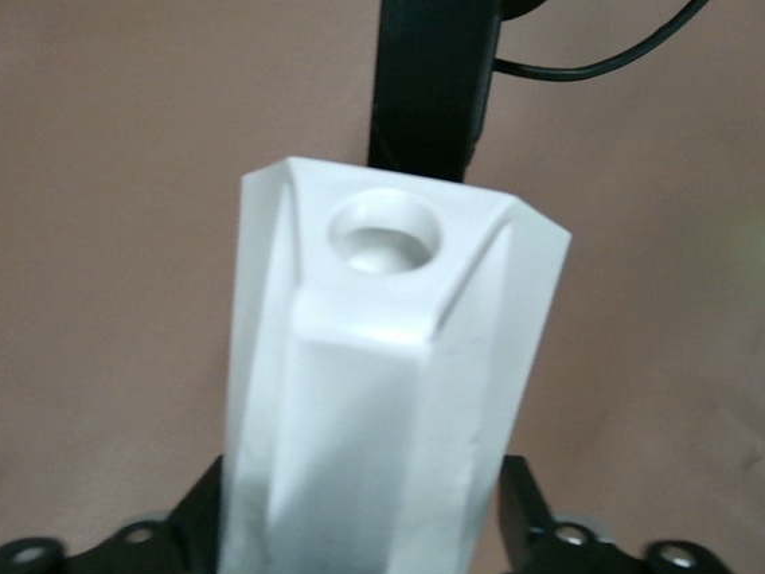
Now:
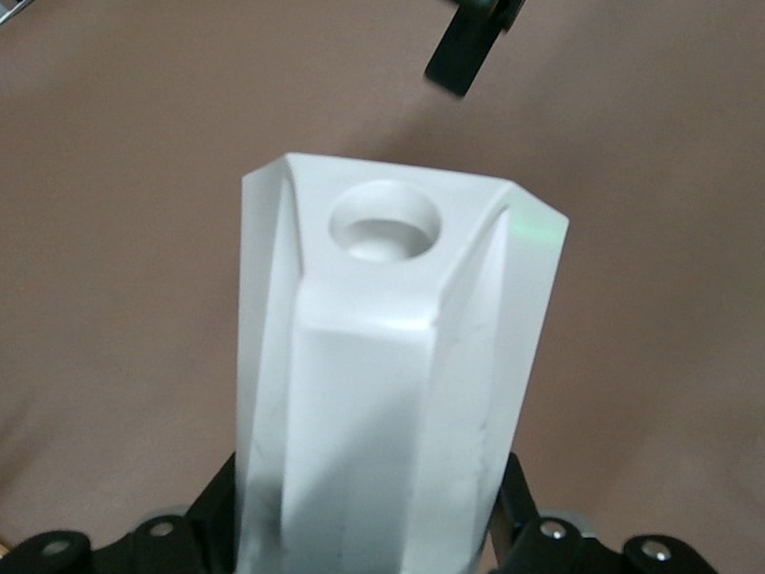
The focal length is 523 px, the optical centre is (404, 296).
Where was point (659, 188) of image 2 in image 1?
[597, 168]
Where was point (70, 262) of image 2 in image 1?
[6, 298]
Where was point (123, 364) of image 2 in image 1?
[69, 395]
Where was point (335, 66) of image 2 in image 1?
[257, 77]
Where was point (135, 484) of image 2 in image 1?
[92, 513]
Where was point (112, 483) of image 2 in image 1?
[68, 514]
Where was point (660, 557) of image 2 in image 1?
on the gripper
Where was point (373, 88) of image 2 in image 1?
[297, 95]
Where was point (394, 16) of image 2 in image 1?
[312, 22]
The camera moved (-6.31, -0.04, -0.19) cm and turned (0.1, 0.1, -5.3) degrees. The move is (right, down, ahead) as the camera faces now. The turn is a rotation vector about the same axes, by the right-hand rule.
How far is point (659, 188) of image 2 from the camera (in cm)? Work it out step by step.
Same point in image 1: (597, 168)
Lens distortion: small
With the camera's turn undone = (597, 168) rotated by (-0.1, -0.1, 5.3) degrees = (607, 187)
Shift in x = 607 - 659 = -52 px
Pixels from centre = 607 - 404 = 203 px
Depth = (focal length * move right - pixels from centre * move ahead) / shift = (523 * (-6.31) - 203 * (-0.19)) / (-52) = (-3300.13 - (-38.57)) / (-52) = -3261.56 / (-52) = 62.7 cm
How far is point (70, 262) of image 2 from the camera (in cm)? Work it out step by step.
Same point in image 1: (6, 298)
Lens distortion: small
With the camera's turn undone = (6, 298) rotated by (-0.1, -0.1, 5.3) degrees = (6, 262)
Shift in x = 6 - 70 = -64 px
Pixels from centre = 6 - 404 = -398 px
Depth = (focal length * move right - pixels from centre * move ahead) / shift = (523 * (-6.31) - (-398) * (-0.19)) / (-64) = (-3300.13 - 75.62) / (-64) = -3375.75 / (-64) = 52.7 cm
